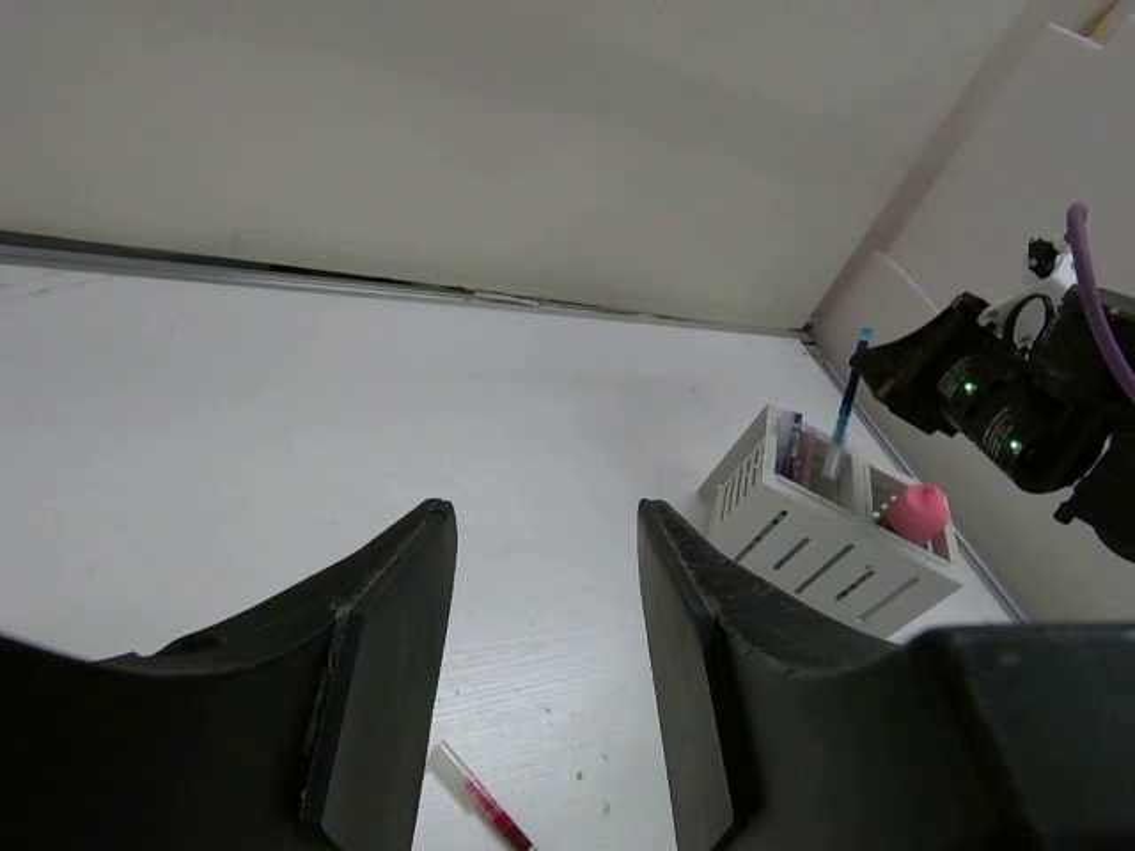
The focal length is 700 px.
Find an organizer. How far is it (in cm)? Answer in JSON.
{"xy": [809, 536], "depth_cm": 55.8}
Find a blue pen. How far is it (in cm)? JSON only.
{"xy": [834, 460], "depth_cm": 60.8}
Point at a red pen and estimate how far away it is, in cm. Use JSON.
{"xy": [470, 793], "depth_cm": 42.5}
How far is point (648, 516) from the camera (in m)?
0.129
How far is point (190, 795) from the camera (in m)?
0.053
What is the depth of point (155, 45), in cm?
51.8
